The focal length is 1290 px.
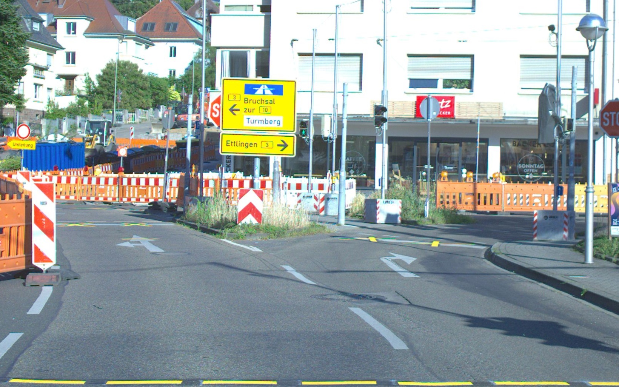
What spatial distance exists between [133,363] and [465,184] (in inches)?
1304

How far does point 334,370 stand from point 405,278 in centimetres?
815

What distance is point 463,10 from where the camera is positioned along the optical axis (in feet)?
160

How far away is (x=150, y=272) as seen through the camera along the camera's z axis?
1839 cm

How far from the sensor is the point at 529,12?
4803 cm

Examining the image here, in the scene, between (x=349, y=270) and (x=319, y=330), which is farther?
(x=349, y=270)

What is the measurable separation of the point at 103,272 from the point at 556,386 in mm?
10190

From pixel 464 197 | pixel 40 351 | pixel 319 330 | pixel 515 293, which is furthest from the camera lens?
pixel 464 197

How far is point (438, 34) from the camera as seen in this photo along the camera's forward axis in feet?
160

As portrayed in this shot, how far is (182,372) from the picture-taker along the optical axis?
9.41 meters

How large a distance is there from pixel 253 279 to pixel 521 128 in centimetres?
3207

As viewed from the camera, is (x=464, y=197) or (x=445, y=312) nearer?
(x=445, y=312)

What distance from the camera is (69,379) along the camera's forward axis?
9.18 metres

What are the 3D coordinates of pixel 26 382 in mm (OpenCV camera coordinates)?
(-1983, 1313, 9058)

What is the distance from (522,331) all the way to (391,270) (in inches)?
282

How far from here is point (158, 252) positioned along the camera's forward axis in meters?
22.1

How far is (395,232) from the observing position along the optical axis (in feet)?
95.8

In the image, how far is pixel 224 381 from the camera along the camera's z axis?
9.22 m

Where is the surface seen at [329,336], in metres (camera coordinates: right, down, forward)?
(0.18, 1.26, 11.50)

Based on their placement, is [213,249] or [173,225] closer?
[213,249]

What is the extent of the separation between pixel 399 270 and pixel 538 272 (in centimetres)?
205

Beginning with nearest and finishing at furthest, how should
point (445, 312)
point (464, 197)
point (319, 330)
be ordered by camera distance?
point (319, 330) → point (445, 312) → point (464, 197)

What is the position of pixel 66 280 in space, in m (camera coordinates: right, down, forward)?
(-3.03, 1.08, 16.09)
